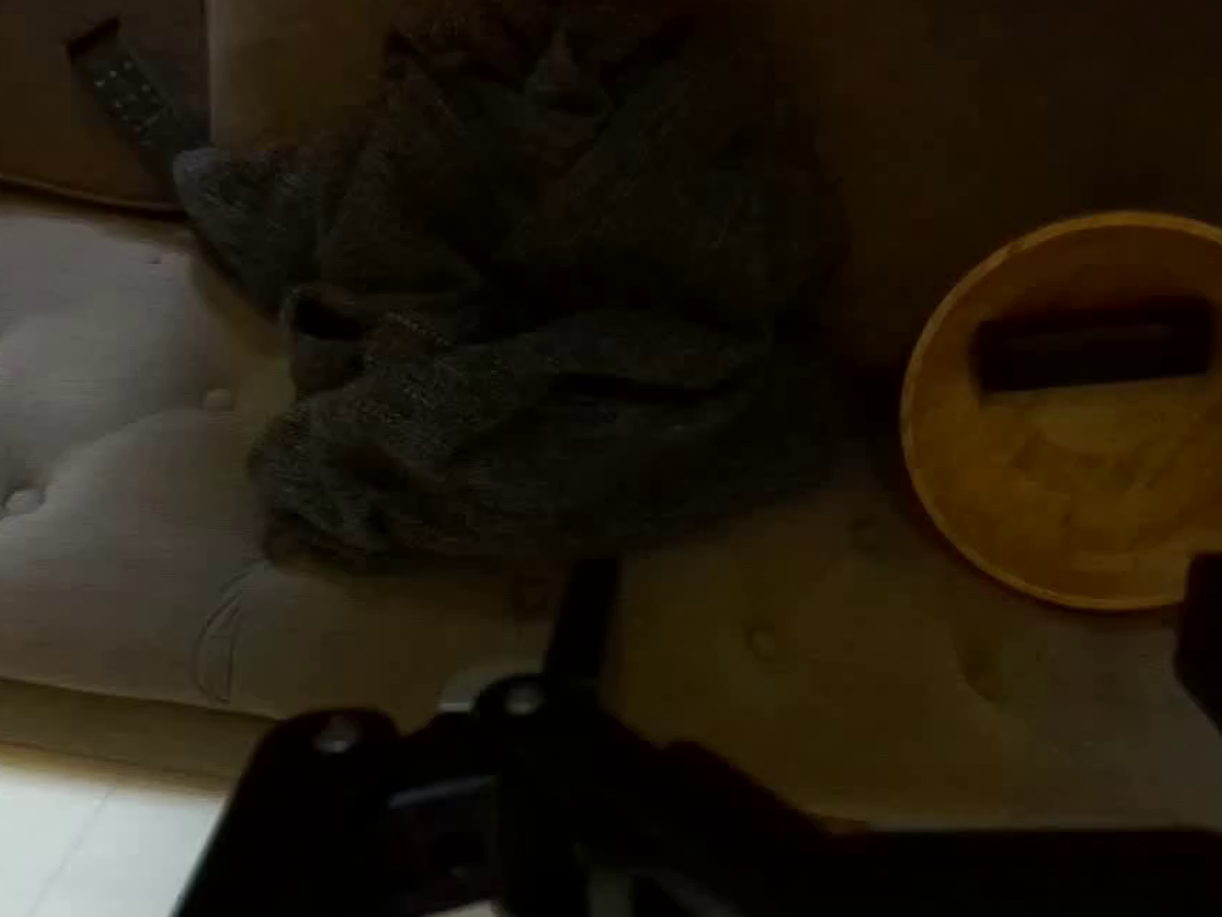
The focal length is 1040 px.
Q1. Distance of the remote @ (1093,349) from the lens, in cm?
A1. The range from the camera to the remote @ (1093,349) is 75 cm.

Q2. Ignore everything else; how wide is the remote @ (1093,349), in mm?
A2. The width of the remote @ (1093,349) is 55 mm.

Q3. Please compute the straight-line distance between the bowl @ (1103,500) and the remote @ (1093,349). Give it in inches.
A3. The estimated distance from the remote @ (1093,349) to the bowl @ (1103,500) is 5 in.

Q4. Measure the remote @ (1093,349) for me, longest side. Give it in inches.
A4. End to end, the remote @ (1093,349) spans about 7 in.

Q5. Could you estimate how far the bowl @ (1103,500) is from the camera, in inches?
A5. The bowl @ (1103,500) has a depth from the camera of 32 in.

